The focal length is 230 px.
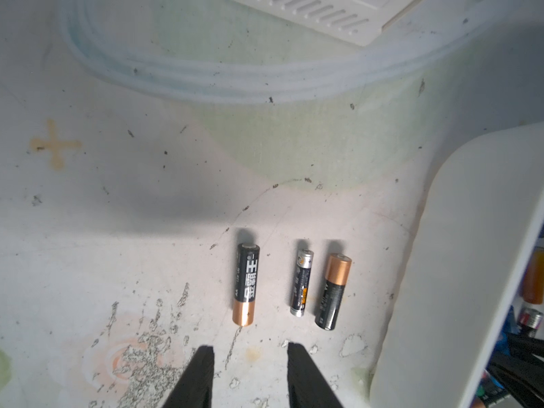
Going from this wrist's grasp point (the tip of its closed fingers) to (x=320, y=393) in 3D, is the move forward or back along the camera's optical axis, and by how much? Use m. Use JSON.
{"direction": "back", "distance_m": 0.027}

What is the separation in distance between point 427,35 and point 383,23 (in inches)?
1.94

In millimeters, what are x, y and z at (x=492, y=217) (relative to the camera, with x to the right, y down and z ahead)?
(106, 6, 121)

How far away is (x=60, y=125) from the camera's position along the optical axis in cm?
11.2

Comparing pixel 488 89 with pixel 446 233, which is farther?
pixel 488 89

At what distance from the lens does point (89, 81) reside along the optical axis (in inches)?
4.43

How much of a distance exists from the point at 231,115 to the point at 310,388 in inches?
4.84

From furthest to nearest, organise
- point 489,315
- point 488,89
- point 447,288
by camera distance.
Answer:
1. point 488,89
2. point 447,288
3. point 489,315

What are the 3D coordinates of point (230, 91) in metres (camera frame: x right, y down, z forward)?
(-0.024, -0.058, 0.129)

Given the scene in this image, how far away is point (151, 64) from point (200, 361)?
0.437 ft

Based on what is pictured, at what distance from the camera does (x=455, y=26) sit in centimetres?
15.3

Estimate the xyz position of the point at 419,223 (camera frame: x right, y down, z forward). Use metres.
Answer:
(0.104, 0.014, 0.173)

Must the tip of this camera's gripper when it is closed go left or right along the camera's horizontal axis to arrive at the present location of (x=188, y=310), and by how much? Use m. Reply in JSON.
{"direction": "left", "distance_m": 0.047}

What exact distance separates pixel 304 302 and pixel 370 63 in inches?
5.63

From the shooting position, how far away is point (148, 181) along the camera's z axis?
12.6 centimetres

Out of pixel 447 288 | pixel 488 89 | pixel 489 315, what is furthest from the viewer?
pixel 488 89

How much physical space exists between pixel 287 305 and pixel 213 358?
0.080 meters

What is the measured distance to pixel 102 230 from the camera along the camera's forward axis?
12.5 centimetres

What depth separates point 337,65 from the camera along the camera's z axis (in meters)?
0.141

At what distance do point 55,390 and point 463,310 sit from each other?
0.820 ft

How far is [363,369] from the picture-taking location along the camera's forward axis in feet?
0.608

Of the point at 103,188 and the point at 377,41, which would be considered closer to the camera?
the point at 103,188

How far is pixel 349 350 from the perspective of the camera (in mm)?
179

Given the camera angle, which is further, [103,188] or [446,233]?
[446,233]

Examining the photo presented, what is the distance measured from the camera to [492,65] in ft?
0.536

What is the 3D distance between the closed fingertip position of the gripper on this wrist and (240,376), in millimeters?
95

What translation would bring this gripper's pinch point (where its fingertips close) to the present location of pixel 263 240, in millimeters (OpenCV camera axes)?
(3, -33, 57)
